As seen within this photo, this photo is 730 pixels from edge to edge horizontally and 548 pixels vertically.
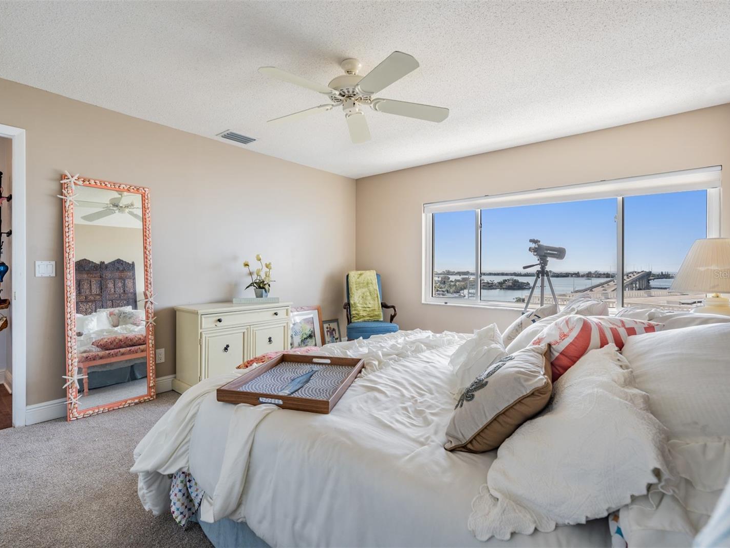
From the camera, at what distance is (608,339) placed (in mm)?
1443

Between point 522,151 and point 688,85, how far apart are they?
1.48 m

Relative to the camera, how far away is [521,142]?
4.06 metres

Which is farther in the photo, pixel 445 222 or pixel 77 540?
pixel 445 222

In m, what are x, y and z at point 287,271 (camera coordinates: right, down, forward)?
(-0.98, -0.04, 4.69)

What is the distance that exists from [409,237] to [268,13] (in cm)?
341

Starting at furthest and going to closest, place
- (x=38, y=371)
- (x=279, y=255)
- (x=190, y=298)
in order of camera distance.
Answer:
(x=279, y=255)
(x=190, y=298)
(x=38, y=371)

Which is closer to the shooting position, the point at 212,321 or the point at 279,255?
the point at 212,321

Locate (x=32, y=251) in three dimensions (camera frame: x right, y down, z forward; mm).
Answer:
(-2535, -170, 2755)

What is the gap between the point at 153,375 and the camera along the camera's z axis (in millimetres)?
3294

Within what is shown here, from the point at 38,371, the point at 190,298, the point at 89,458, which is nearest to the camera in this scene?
the point at 89,458

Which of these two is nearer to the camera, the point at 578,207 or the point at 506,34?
the point at 506,34

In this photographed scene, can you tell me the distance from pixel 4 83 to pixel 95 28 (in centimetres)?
120

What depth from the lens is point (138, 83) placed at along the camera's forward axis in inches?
106

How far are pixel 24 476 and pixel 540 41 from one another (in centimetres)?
391

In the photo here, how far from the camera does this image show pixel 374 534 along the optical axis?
103 centimetres

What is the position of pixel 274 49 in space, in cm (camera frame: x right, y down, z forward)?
(-57, -139, 232)

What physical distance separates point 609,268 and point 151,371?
4.48 m

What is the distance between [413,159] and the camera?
4675mm

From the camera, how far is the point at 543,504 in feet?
2.99

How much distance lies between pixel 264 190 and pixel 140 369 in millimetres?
2308

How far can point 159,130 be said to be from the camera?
3477 millimetres

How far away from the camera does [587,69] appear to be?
103 inches
